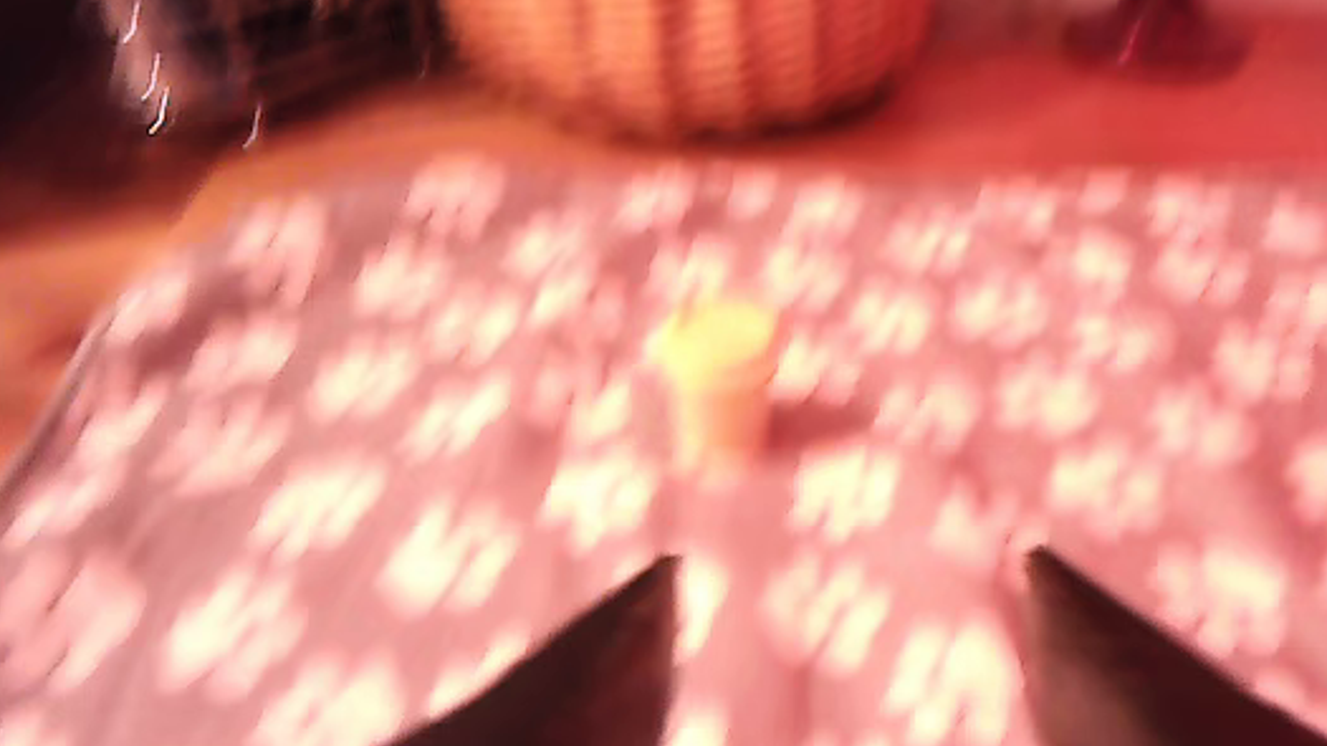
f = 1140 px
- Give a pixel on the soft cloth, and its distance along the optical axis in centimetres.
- (1252, 428), 34.9cm
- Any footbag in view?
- No.
